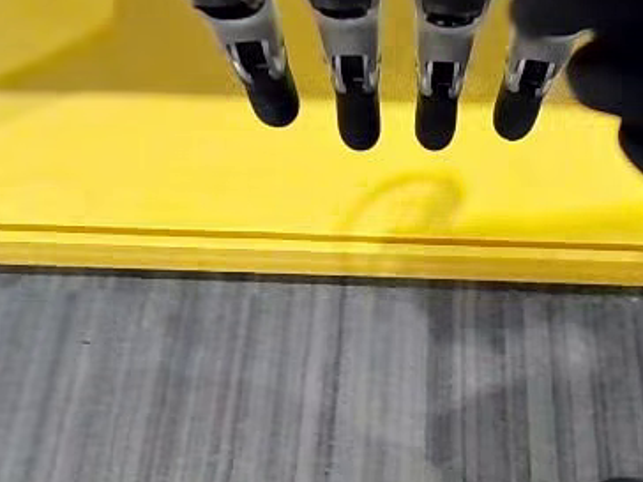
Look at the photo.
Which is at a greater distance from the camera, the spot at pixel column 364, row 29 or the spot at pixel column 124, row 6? The spot at pixel column 124, row 6.
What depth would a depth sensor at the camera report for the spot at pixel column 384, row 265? 45 cm.
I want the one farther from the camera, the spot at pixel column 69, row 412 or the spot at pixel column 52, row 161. The spot at pixel column 69, row 412.
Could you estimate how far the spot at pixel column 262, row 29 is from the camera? 12 cm.
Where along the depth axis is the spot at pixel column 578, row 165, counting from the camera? 42 cm.
